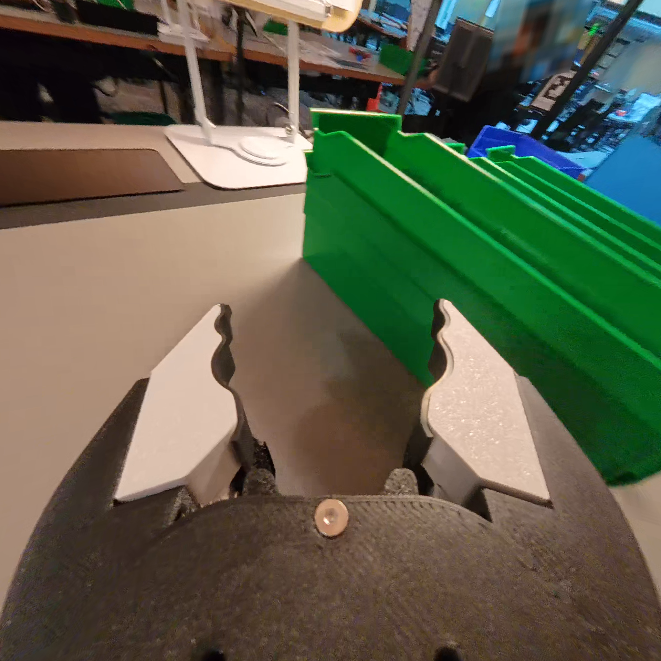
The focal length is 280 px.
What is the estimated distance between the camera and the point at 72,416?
160 mm

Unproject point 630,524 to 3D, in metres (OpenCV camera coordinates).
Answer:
(0.228, 0.147, 0.211)

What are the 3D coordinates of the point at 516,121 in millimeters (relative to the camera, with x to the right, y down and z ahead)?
(1795, -2018, 2681)

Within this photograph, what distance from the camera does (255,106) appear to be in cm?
287.7

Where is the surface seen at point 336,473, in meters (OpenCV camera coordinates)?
(0.004, 0.092, 0.179)

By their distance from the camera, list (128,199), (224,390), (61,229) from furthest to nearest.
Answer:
(128,199) > (61,229) > (224,390)

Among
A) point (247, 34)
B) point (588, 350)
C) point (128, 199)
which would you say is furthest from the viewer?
point (247, 34)

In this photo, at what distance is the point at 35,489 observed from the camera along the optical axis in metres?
0.14

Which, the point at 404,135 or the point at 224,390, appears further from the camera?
the point at 404,135

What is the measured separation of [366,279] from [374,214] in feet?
0.17

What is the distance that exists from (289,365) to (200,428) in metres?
0.15

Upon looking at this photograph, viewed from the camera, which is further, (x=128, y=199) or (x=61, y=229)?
(x=128, y=199)

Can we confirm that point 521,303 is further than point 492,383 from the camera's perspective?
Yes

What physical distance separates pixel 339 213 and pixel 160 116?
2.15 meters

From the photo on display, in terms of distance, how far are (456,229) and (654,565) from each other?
0.907 feet

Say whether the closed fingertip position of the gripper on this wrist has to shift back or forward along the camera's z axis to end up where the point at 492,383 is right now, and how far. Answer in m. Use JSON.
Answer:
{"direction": "back", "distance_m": 0.069}

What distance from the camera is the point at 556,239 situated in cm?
19.3

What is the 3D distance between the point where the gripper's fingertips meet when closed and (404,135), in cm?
19.9

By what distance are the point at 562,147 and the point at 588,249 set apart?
17.733ft

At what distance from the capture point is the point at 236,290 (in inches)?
9.80

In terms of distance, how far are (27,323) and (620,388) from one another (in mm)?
343

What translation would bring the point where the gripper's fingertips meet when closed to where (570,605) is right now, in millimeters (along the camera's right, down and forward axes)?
(37, 58, -110)

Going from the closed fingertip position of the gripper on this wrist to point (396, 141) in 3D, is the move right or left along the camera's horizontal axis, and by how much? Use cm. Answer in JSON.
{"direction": "right", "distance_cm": 6.1}

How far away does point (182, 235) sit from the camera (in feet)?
0.90

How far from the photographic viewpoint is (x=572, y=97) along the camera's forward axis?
45.12 inches

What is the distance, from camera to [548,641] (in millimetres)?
38

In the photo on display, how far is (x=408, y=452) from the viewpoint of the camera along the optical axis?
0.636ft
